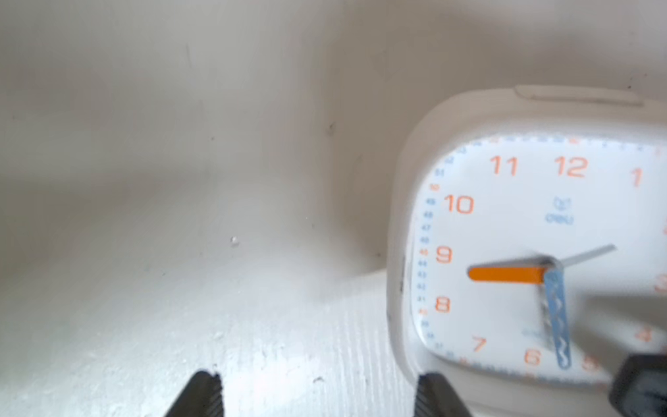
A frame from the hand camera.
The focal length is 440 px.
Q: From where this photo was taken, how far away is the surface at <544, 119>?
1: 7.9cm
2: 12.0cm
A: 2
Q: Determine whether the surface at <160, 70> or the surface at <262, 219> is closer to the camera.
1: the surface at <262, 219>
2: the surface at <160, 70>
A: 2
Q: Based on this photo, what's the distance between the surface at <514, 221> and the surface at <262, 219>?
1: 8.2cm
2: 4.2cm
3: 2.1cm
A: 1
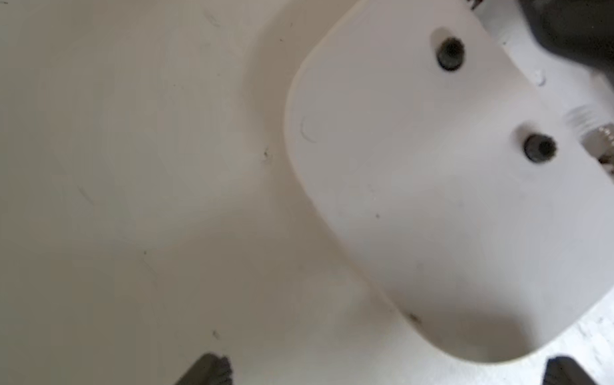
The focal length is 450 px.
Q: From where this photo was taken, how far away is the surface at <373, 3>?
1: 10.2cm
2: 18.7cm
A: 1
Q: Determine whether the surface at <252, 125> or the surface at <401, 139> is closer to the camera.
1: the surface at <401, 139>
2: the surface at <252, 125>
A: 1
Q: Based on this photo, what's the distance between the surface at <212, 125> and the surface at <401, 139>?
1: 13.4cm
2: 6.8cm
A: 2
